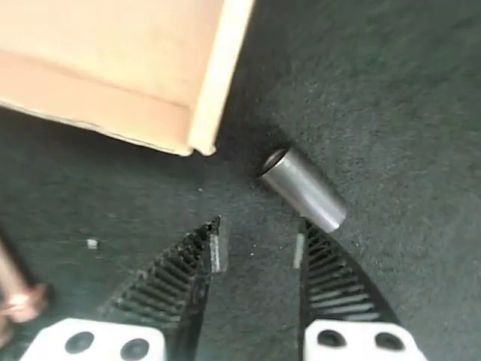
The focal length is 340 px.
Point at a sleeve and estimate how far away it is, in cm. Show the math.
Position in the image: (304, 189)
Edge pixels: (270, 156), (342, 221)
Apparent size = sqrt((342 - 270)^2 + (221 - 156)^2) = 97 px
Physical size: about 3.9 cm
Depth = focal length * physical size / apparent size = 340 * 3.9 / 97 = 13.7 cm
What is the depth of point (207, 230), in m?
0.12
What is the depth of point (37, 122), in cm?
14.2
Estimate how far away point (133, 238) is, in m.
0.16
